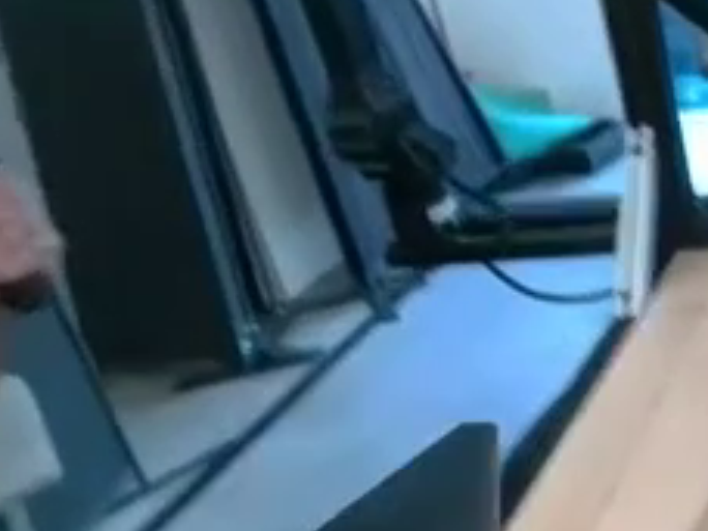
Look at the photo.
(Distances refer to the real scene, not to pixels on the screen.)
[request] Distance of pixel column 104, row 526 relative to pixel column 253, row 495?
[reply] Roughly 1.1ft in a straight line.
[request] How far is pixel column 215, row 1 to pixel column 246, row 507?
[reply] Estimated: 4.7ft.
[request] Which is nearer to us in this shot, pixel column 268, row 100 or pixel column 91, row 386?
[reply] Pixel column 91, row 386, by the look of it.
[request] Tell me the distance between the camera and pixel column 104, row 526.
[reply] About 7.6ft from the camera.
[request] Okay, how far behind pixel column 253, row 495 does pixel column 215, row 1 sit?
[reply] About 2.2ft further away.
